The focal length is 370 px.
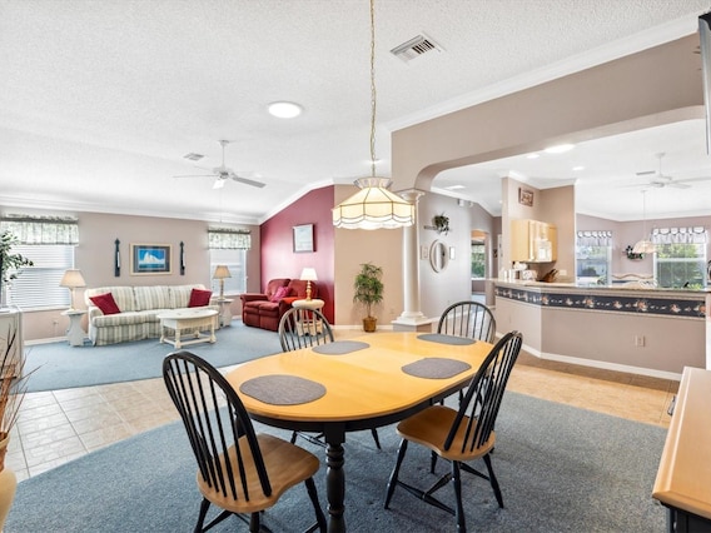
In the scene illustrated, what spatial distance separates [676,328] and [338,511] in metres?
4.21

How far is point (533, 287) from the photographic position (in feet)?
16.3

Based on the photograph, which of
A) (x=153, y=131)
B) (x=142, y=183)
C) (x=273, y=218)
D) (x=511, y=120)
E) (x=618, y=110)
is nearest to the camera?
(x=618, y=110)

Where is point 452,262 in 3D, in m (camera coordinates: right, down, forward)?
(2.11, -0.10, 8.22)

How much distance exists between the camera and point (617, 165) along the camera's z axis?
5.83 m

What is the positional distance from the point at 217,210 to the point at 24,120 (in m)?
4.30

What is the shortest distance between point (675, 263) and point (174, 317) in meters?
12.2

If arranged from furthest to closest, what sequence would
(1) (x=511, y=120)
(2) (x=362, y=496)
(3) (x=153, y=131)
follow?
(3) (x=153, y=131) → (1) (x=511, y=120) → (2) (x=362, y=496)

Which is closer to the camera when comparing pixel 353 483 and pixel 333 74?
pixel 353 483

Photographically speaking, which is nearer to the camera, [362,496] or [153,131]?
[362,496]

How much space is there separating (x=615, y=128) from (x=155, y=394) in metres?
4.52

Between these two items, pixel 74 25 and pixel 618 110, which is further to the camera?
pixel 618 110

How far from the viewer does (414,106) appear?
3529 mm

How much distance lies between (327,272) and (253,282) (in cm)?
260

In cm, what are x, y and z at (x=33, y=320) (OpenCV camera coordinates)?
(-528, 89, 584)

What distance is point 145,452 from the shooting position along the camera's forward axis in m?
2.45

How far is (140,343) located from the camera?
586cm

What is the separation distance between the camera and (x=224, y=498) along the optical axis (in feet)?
4.43

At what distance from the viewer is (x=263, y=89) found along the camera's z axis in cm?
312

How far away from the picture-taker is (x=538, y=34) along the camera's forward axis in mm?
2473

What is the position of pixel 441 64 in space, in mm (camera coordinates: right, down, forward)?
(635, -1509, 2797)

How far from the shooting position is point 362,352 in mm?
2366

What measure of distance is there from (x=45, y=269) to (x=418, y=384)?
23.0ft
